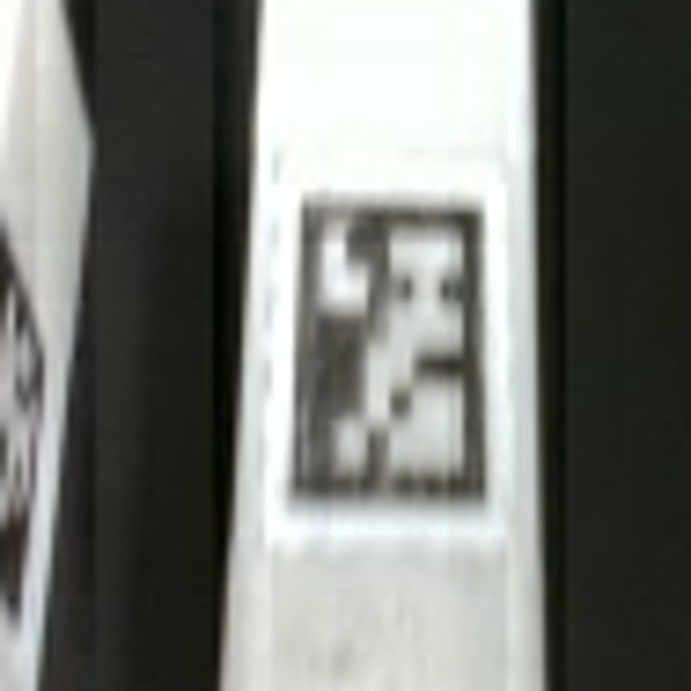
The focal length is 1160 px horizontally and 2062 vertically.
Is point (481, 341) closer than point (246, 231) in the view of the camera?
Yes

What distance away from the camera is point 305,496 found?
0.367 ft

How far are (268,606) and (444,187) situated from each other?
1.24 inches

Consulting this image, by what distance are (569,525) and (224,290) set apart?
4.8 centimetres

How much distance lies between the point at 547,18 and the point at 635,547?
47 millimetres

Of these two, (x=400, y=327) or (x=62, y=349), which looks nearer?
(x=400, y=327)

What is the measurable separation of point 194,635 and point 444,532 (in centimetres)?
4.2

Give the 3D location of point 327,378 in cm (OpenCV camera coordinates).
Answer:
(-0.2, 0.2, 11.6)

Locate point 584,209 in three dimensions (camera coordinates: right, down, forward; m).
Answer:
(0.033, -0.010, 0.156)

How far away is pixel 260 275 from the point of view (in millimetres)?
119

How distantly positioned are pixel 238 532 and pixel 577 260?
0.201 ft

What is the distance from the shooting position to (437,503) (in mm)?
111

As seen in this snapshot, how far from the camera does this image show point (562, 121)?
0.160 metres

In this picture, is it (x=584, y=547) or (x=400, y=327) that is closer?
(x=400, y=327)

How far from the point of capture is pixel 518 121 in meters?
0.124

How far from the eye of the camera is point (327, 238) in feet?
0.394

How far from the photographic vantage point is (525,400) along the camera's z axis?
0.376 ft

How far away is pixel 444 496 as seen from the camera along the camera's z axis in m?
0.111

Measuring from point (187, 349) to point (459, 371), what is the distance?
4.8 cm

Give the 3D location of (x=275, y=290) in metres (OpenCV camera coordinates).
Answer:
(-0.007, -0.003, 0.119)

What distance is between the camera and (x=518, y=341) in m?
0.116
